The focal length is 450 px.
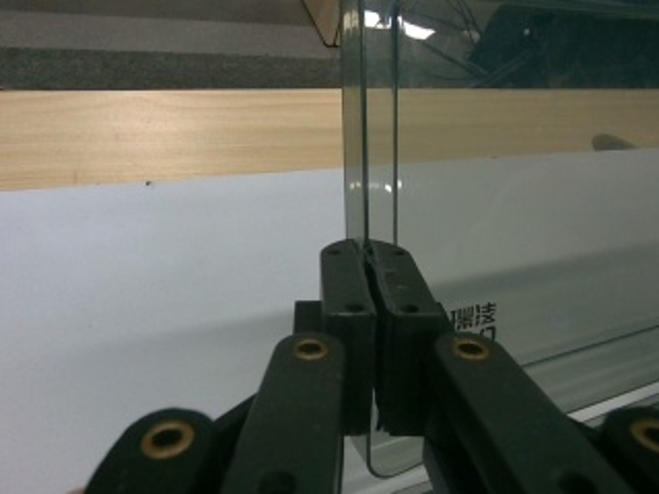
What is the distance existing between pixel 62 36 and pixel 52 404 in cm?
148.1

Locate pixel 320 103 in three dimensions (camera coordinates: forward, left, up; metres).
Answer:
(0.308, 0.006, 0.099)

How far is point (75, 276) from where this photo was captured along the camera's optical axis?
171 millimetres

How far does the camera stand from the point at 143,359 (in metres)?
0.159

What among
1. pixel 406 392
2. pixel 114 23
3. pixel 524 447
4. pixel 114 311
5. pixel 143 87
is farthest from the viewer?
pixel 114 23

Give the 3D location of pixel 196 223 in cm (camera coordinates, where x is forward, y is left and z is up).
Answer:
(20.0, 5.9, 1.1)

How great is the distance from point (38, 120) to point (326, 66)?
1379mm

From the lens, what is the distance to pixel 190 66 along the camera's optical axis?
52.63 inches

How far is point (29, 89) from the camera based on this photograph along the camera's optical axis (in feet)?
3.694

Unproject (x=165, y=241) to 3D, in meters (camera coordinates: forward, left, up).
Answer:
(0.190, 0.070, 0.002)

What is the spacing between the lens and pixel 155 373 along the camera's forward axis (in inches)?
6.20

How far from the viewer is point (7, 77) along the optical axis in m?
1.131

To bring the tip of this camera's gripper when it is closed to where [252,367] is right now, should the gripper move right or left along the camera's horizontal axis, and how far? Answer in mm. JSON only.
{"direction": "left", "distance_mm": 38}

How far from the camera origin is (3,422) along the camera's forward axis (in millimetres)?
138

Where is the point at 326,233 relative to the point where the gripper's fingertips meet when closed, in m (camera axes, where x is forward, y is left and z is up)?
(0.100, 0.010, 0.014)

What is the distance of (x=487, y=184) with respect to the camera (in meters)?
0.161

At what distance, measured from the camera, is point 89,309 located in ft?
0.542

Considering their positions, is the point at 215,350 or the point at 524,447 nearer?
the point at 524,447

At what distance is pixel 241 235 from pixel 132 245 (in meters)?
0.046

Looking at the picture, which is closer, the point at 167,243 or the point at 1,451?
the point at 1,451

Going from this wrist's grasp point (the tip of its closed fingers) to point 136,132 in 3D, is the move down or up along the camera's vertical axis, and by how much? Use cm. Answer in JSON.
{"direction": "up", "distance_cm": 7.3}

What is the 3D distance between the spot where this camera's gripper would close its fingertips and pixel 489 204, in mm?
73

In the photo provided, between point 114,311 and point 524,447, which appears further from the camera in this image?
point 114,311

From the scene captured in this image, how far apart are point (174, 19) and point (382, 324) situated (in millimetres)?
1661

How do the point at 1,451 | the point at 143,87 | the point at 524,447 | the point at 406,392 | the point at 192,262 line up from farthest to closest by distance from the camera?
the point at 143,87 → the point at 192,262 → the point at 1,451 → the point at 406,392 → the point at 524,447

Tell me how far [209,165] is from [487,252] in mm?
159
